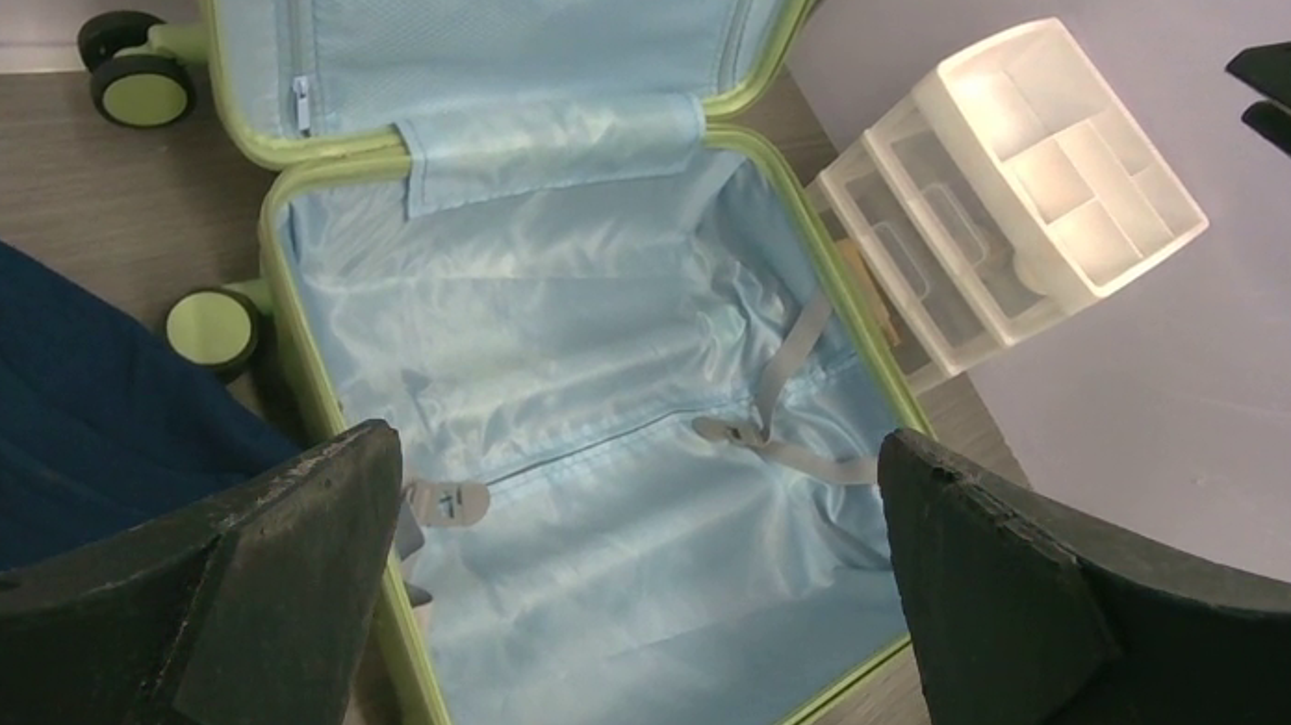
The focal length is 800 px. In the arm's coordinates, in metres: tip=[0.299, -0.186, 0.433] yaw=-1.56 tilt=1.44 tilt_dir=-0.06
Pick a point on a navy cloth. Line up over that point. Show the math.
Navy cloth: pixel (52, 432)
Where the gripper would land: (328, 703)
Error right in the image ≈ -0.152 m
Error up in the image ≈ 0.089 m
Image right, in the arm's axes = (cos(yaw), sin(yaw)) = (cos(-1.56), sin(-1.56)) = (0.011, -1.000)
Image up, in the arm's axes = (-sin(yaw), cos(yaw)) = (1.000, 0.011)
Move = error right × image right + error up × image up = -0.152 × (0.011, -1.000) + 0.089 × (1.000, 0.011) = (0.087, 0.153) m
Goal = tip + move = (0.299, -0.186) + (0.087, 0.153) = (0.386, -0.033) m
Length of the move = √(0.087² + 0.153²) = 0.176 m
Lined up to begin with (within 0.02 m)? 0.176 ≥ 0.02, so no
